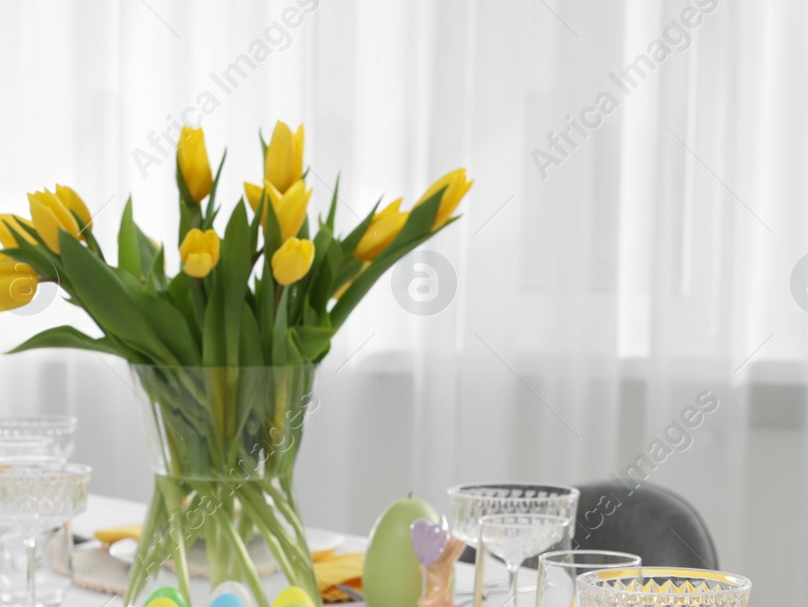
> Report the depth value at the yellow tulip bouquet @ (213, 337). Answer in a sentence.
The distance from the camera to the yellow tulip bouquet @ (213, 337) comes out to 6.0 feet.
